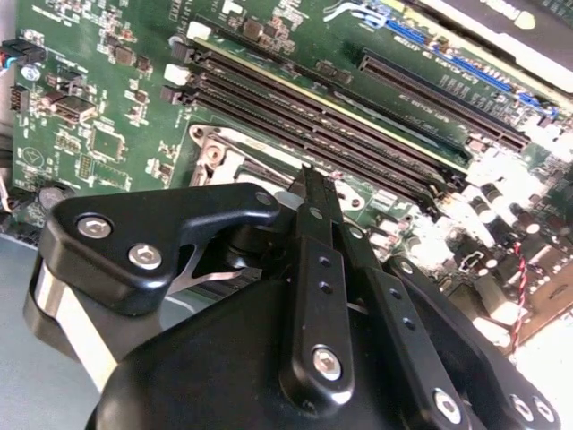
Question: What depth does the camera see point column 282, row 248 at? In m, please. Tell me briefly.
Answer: Around 0.109 metres.

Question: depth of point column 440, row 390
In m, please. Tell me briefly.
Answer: Point column 440, row 390 sits about 0.068 metres away.

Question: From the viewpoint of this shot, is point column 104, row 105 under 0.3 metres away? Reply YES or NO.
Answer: YES

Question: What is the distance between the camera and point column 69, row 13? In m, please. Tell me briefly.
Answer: 0.162 metres or so.

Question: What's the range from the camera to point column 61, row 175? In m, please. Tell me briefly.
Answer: 0.208 metres from the camera.

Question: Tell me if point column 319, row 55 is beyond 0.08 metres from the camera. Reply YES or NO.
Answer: YES

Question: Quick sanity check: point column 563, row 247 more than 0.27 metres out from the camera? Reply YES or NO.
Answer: NO

